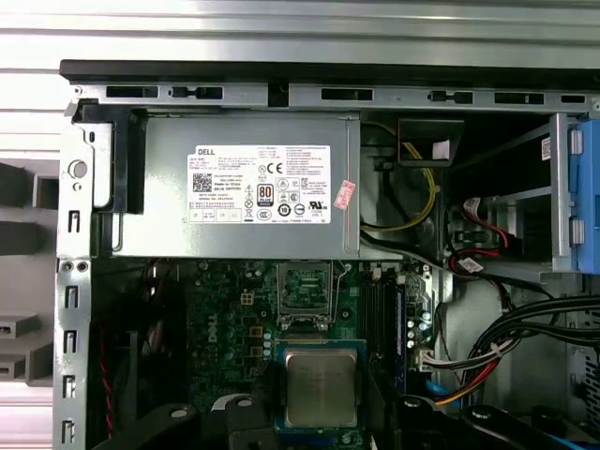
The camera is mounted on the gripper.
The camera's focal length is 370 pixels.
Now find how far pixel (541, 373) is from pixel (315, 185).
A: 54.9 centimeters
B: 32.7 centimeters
B: 32.7 centimeters
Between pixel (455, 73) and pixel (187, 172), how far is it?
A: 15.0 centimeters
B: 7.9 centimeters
A: 15.0 centimeters
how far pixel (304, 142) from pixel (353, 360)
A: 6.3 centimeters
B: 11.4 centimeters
B: 11.4 centimeters
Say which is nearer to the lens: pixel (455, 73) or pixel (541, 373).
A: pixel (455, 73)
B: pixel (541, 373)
A: pixel (455, 73)
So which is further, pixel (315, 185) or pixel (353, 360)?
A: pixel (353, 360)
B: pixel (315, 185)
B: pixel (315, 185)
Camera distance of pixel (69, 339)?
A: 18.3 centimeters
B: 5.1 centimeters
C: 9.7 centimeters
A: 18.3 centimeters
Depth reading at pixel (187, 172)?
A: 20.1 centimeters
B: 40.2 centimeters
A: 20.1 centimeters
